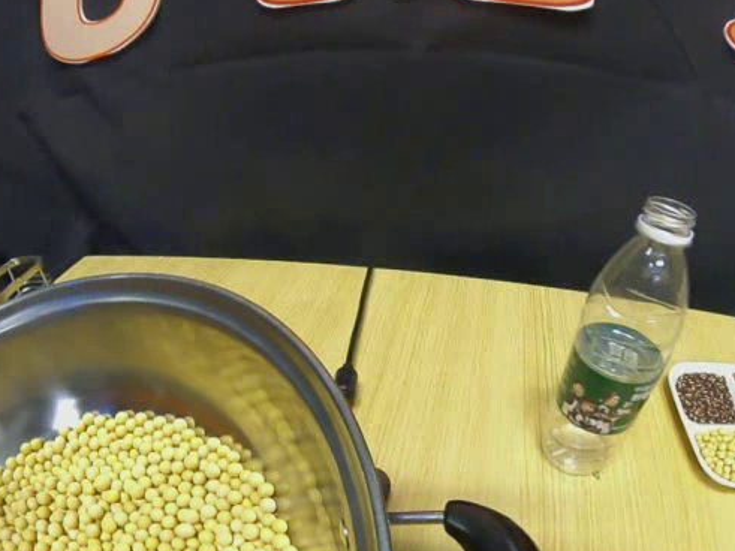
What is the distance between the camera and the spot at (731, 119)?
41.9 centimetres
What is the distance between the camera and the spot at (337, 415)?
12.9 centimetres
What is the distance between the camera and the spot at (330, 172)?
57.8 centimetres
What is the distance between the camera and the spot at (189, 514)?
16.6 centimetres
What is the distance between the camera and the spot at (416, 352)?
42.9 centimetres
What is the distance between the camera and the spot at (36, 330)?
19.0 centimetres
